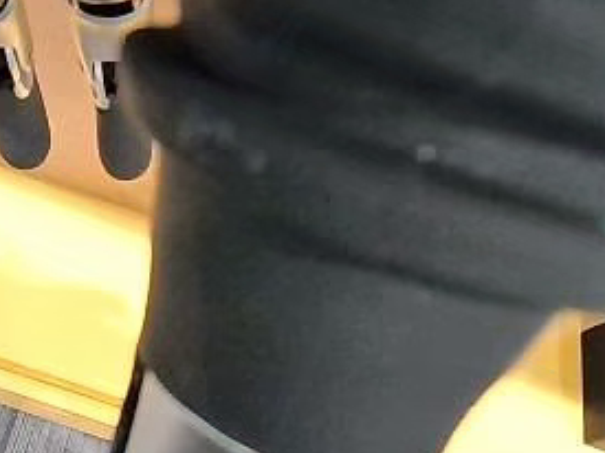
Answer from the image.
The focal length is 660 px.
How much distance separates the camera from the spot at (78,227)?
Answer:
0.422 m
How far from the camera would you say the spot at (566,401) is?
Answer:
0.532 m
Kindly provide the distance between the spot at (78,227) and the spot at (115,108).
Answer:
0.277 m
Tell me the distance from the viewpoint to the spot at (335,115).
Answer:
0.046 m
From this vantage point, how far off is the spot at (115,108)?
Answer:
0.165 m
